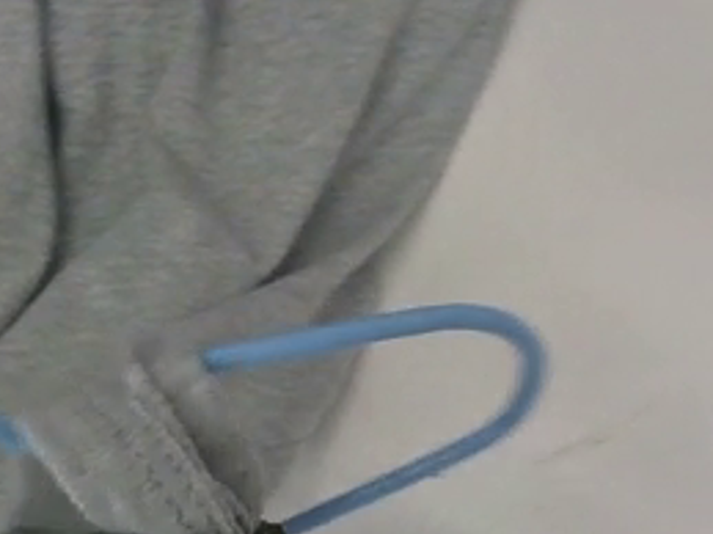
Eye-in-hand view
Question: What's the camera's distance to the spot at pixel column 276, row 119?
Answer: Maybe 38.3 cm.

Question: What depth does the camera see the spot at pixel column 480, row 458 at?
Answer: About 35.0 cm from the camera.

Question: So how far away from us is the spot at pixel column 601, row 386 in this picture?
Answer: I'd estimate 34.9 cm.

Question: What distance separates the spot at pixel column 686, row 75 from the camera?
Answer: 38.6 cm from the camera.

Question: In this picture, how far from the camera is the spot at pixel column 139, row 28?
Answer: Close to 39.8 cm.

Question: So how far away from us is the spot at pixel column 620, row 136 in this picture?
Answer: The camera is 38.3 cm from the spot at pixel column 620, row 136.

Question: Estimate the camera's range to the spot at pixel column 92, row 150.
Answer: Its depth is about 39.7 cm.

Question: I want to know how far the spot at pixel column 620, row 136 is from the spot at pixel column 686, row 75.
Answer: I'd say 3.0 cm.

